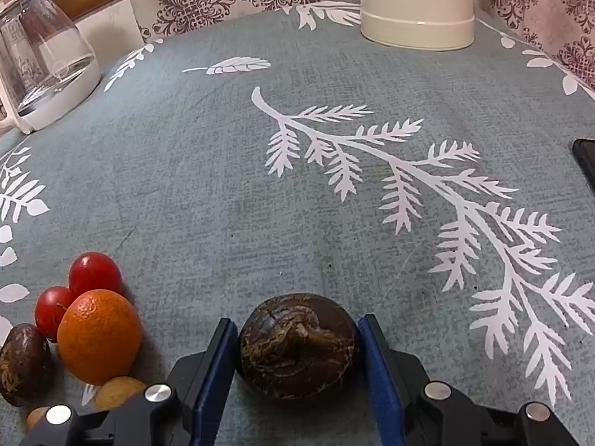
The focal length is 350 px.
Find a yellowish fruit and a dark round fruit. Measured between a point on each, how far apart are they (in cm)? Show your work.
Yellowish fruit: pixel (116, 391), depth: about 10.2 cm
Dark round fruit: pixel (298, 340), depth: about 10.1 cm
Offset in the image plane: about 6.8 cm
Depth offset = 10.2 - 10.1 = 0.1 cm
Distance = sqrt(offset in the image plane^2 + depth offset^2) = sqrt(6.8^2 + 0.1^2) = 6.8 cm
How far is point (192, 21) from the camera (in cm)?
47.7
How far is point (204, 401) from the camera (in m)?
0.076
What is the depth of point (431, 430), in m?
0.066
